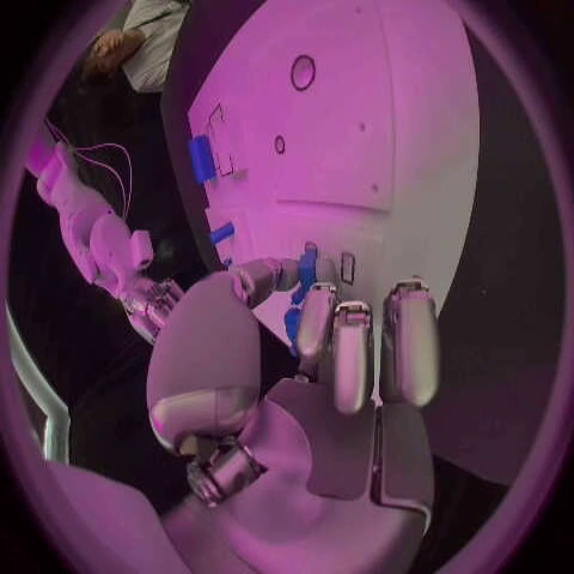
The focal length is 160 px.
**Question:** Need depth of the spot at pixel column 416, row 223 from the camera. I need it in centimetres. Just the number.
**Answer:** 7.9

**Question:** How much larger is the depth of the spot at pixel column 194, row 194 than that of the spot at pixel column 238, row 213? I need it in centimetres. Just the number.
**Answer:** 14.3

**Question:** Who is nearer to the camera, the spot at pixel column 181, row 162 or the spot at pixel column 359, row 173?
**Answer:** spot at pixel column 359, row 173

**Question:** Could you check if the spot at pixel column 214, row 188 is closer to the camera than 10 cm? (Y/N)
**Answer:** N

**Question:** is the spot at pixel column 223, row 203 further away than 40 cm from cam
(Y/N)
**Answer:** N

**Question:** Report the point-to-point distance between the spot at pixel column 214, row 188 and the spot at pixel column 238, row 213. I need it in centimetres. Just the number.
**Answer:** 9.2

